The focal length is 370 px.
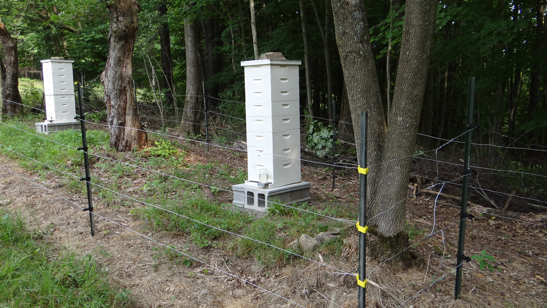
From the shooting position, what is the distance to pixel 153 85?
12.7 meters

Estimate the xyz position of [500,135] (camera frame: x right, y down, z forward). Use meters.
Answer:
(5.52, -0.44, 9.04)

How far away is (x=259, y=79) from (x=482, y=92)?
6331 mm

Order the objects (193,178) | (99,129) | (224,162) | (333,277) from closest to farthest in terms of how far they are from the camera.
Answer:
(333,277) → (193,178) → (224,162) → (99,129)

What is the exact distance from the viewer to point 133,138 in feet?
26.1

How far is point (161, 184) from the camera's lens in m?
6.11

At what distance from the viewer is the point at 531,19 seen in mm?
9180

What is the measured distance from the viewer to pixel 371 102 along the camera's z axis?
11.1ft

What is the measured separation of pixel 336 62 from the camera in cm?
1355

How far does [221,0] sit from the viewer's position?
1170 centimetres

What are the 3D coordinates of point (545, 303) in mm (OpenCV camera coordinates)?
(2276, 1255, 3111)

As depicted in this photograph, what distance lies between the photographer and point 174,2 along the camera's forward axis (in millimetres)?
11734

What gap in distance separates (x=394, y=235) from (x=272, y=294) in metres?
1.20

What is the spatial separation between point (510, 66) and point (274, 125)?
607 cm

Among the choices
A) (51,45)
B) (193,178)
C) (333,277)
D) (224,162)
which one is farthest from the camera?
(51,45)

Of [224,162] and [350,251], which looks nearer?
[350,251]

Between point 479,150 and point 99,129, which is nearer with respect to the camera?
point 479,150

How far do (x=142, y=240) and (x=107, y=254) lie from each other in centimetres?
46

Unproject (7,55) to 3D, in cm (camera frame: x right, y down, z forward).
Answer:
(-839, -309, 1170)

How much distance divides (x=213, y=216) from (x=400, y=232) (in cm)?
245

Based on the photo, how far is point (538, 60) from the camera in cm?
771

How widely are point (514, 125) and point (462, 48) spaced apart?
530 centimetres

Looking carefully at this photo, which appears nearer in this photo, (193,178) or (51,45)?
(193,178)
